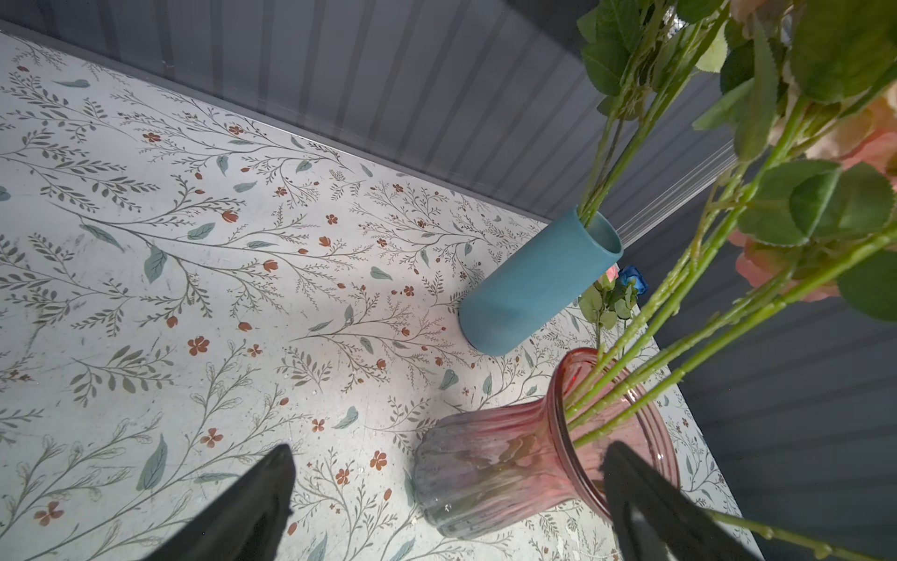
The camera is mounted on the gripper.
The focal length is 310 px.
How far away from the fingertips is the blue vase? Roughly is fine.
28 cm
